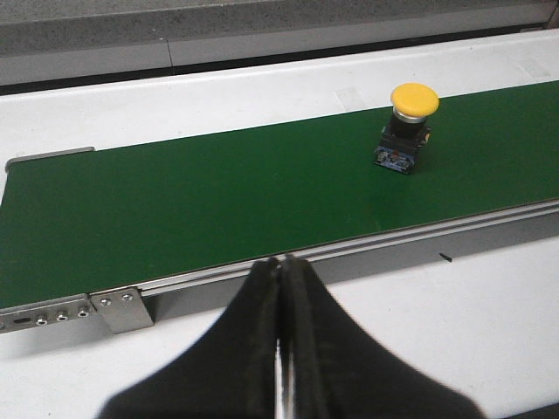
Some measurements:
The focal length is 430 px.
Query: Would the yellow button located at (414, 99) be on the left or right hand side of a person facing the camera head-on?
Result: left
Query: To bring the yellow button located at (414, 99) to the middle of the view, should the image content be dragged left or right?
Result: left
